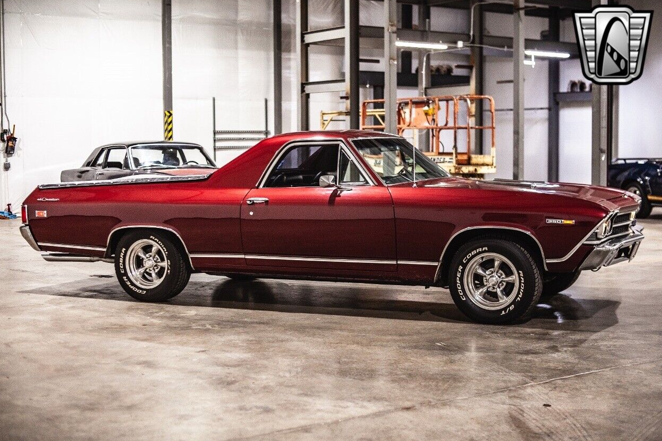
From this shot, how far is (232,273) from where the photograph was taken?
794 cm

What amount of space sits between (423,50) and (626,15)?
8.02 m

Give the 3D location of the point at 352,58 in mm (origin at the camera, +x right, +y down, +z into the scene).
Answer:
(369, -2815, 14491)

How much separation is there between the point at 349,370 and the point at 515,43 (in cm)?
1155

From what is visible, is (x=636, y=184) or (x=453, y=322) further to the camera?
(x=636, y=184)

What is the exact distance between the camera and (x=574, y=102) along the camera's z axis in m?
31.3

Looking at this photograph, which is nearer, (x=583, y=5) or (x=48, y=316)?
(x=48, y=316)

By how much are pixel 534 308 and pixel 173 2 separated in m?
17.9

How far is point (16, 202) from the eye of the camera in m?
20.6

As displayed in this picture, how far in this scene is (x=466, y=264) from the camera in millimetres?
6886

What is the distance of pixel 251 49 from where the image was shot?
2403cm

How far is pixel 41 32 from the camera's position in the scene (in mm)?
20888

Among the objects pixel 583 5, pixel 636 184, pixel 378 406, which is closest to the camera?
pixel 378 406

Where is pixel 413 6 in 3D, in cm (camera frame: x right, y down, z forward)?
(280, -725, 2825)

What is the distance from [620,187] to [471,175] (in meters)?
3.15

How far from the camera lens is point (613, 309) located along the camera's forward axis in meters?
7.62

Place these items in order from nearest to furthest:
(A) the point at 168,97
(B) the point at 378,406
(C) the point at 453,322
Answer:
(B) the point at 378,406, (C) the point at 453,322, (A) the point at 168,97

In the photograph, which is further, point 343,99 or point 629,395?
point 343,99

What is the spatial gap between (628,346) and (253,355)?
275cm

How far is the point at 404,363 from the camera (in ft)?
18.6

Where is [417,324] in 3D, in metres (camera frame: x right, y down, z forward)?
(0.73, 0.87, 7.03)

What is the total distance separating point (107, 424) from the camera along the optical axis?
4.44 m

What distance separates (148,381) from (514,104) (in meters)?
11.9
